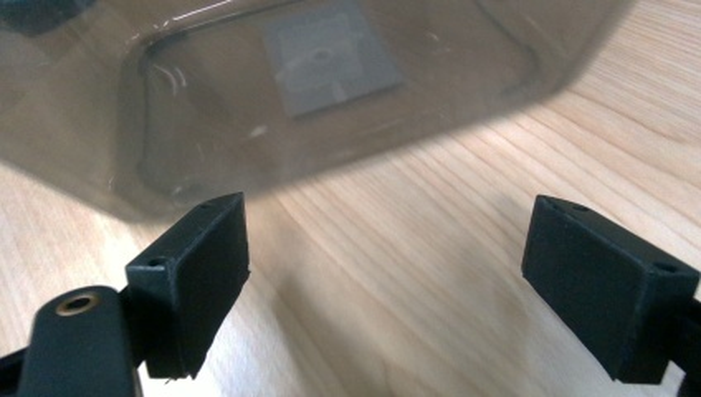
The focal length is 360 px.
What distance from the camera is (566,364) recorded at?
96 mm

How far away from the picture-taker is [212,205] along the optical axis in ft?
0.27

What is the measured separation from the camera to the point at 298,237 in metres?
0.12

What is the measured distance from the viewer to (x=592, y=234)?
7.0cm

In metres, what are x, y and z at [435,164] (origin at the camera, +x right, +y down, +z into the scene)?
(0.032, -0.012, 0.132)

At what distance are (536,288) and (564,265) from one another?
0.01 metres

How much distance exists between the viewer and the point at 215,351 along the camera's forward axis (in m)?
0.11

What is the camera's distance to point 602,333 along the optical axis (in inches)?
2.66

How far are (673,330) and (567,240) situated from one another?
22 millimetres

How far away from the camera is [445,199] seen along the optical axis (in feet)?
0.41

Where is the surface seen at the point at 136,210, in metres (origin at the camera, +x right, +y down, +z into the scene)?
(-0.081, 0.005, 0.135)

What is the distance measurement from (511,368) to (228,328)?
8.2 cm

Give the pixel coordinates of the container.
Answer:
(316, 91)

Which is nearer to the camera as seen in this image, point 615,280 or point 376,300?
point 615,280

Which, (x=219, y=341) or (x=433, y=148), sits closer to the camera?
(x=219, y=341)

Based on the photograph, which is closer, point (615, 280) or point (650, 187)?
point (615, 280)

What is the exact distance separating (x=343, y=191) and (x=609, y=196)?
9.0 cm

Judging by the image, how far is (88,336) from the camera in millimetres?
50
